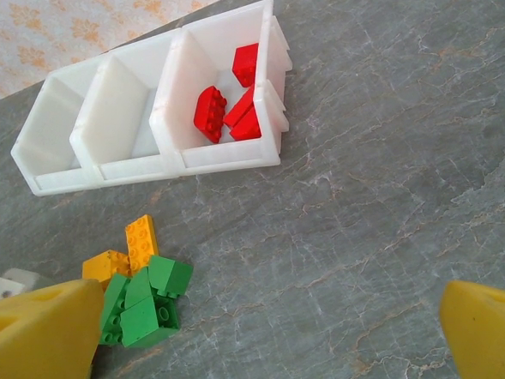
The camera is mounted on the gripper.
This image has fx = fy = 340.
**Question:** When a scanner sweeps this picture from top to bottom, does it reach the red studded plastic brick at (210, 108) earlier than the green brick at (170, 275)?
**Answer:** yes

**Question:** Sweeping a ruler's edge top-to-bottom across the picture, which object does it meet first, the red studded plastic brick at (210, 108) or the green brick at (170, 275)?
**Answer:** the red studded plastic brick

